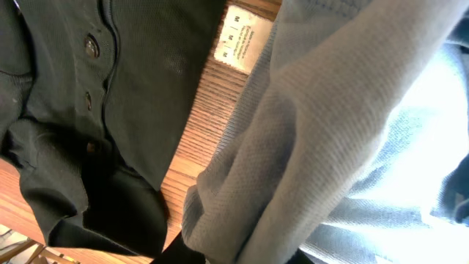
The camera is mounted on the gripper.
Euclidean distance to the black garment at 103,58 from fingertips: 4.0 inches
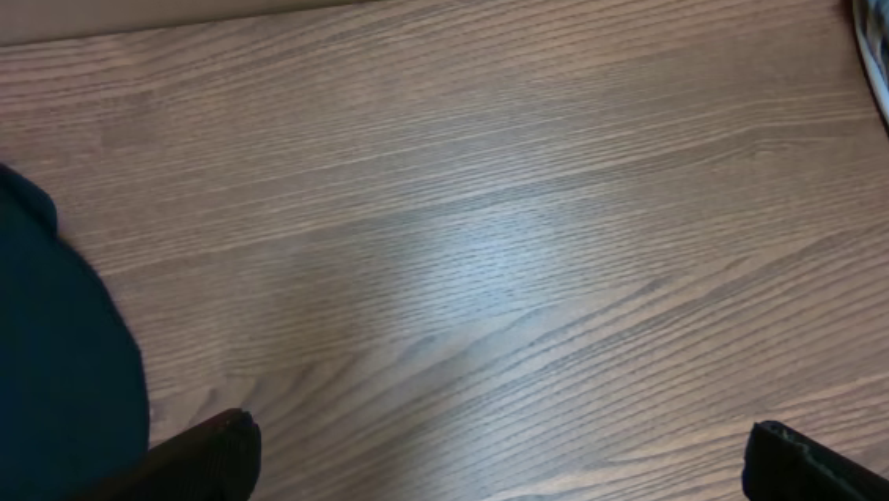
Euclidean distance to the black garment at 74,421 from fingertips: 13.8 inches
